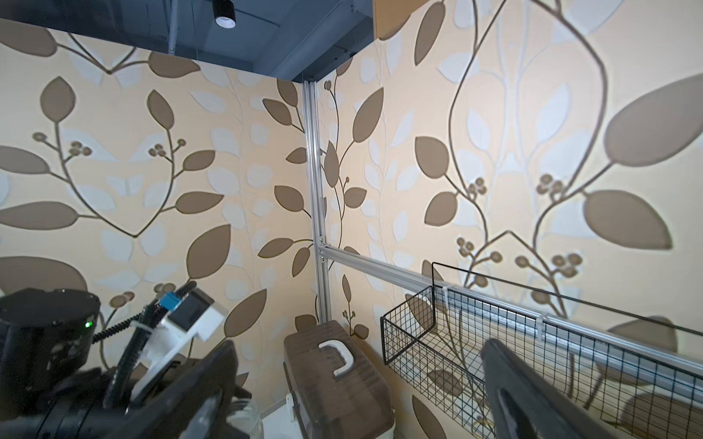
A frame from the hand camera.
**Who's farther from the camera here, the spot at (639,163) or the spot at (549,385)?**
spot at (639,163)

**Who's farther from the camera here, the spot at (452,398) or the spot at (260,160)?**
spot at (260,160)

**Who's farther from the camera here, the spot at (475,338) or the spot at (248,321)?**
spot at (248,321)

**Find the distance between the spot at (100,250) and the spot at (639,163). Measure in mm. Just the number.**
971

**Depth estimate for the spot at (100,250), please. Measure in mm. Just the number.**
564

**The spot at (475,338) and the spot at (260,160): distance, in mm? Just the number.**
717

